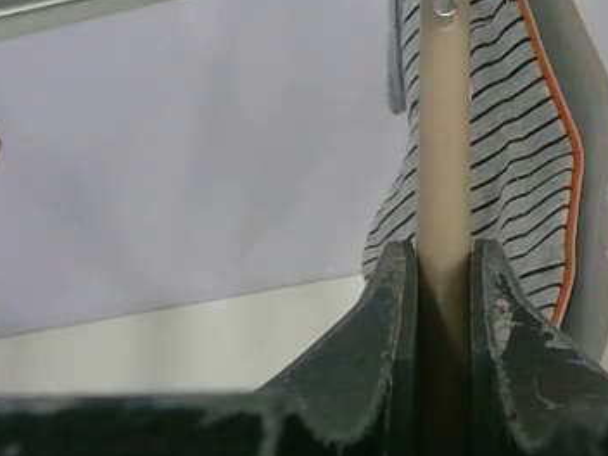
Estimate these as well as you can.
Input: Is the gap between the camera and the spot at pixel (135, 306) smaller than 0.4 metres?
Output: No.
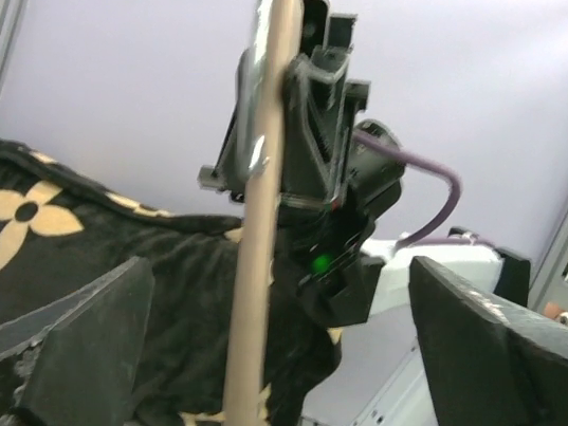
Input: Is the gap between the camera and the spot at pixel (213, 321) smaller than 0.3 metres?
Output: No.
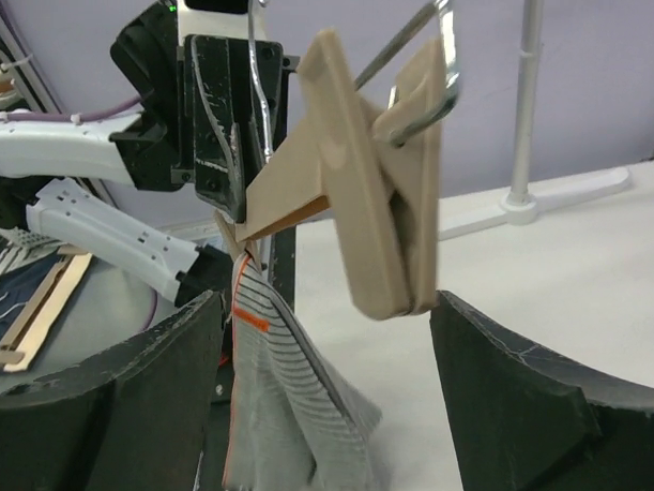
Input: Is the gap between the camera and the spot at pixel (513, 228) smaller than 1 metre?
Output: Yes.
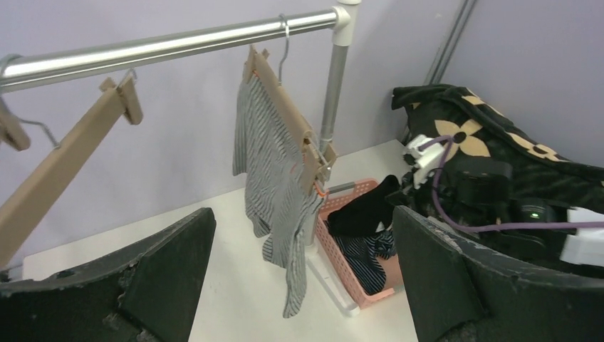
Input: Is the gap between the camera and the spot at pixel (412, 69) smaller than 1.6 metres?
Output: Yes.
